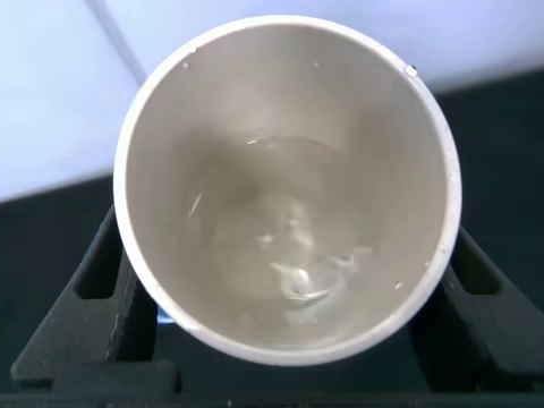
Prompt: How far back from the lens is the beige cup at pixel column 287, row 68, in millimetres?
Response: 95

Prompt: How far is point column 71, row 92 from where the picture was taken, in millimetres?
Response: 313

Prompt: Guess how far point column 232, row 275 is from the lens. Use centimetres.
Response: 12.2

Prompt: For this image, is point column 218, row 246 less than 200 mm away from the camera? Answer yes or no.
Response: yes

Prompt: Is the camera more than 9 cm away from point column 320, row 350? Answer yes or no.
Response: no

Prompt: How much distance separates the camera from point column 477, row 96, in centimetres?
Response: 38.9

